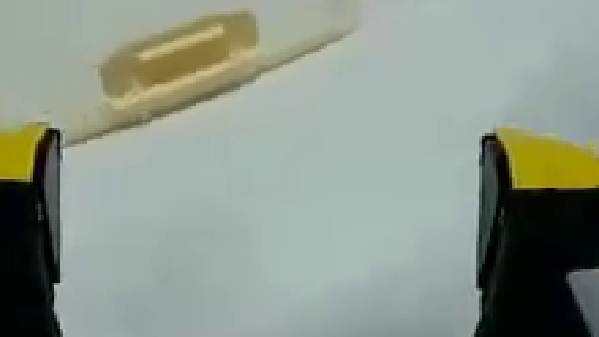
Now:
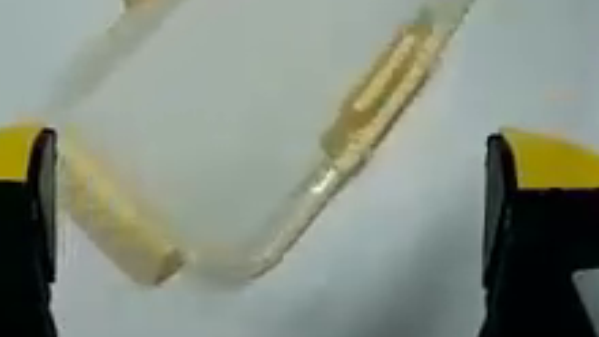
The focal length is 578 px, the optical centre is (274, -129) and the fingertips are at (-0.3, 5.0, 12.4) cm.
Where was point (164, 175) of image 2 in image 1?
out of view
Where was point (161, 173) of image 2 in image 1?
out of view
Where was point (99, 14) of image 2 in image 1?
out of view
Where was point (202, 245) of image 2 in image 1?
out of view
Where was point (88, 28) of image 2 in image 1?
out of view
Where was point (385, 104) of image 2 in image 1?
[178, 77]
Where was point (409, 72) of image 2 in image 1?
[216, 63]
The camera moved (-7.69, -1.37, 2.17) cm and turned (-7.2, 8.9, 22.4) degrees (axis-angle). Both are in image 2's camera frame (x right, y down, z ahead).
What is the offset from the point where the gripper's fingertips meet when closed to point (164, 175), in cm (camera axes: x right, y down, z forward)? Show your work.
Match in image 1: out of view, so can't triangulate
Depth ≈ 18.8 cm
Right of the camera ≈ -4.0 cm
Down from the camera ≈ 11.2 cm
From the fingertips = (right, down, depth) − fingertips = (-4.0, 11.2, 18.8) − (-0.3, 5.0, 12.4) = (-3.7, 6.2, 6.4) cm
Would the fingertips close on that exact spot? no
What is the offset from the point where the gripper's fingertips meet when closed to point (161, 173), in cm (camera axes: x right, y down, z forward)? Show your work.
Match in image 1: out of view, so can't triangulate
Depth ≈ 18.8 cm
Right of the camera ≈ -4.1 cm
Down from the camera ≈ 11.1 cm
From the fingertips = (right, down, depth) − fingertips = (-4.1, 11.1, 18.8) − (-0.3, 5.0, 12.4) = (-3.8, 6.1, 6.4) cm
Would the fingertips close on that exact spot? no
